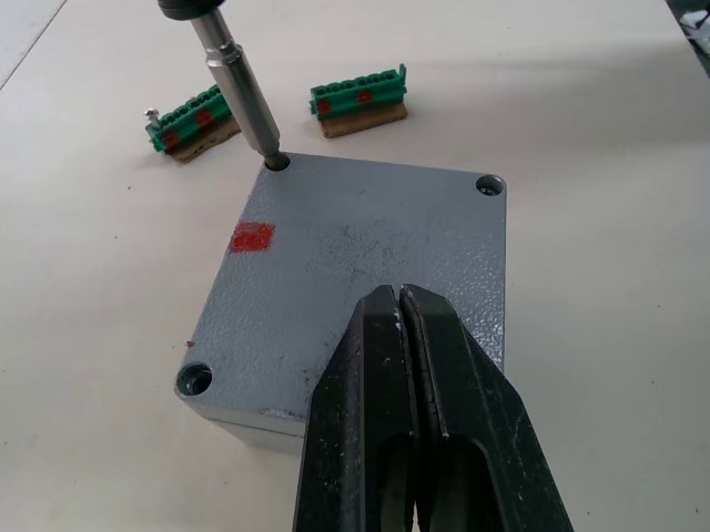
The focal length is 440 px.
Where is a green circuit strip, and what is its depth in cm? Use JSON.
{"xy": [361, 93], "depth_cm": 19.8}
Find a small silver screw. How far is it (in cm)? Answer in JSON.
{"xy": [151, 113], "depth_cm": 18.4}
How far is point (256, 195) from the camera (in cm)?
11.8
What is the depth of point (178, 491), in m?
0.12
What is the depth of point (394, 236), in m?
0.11
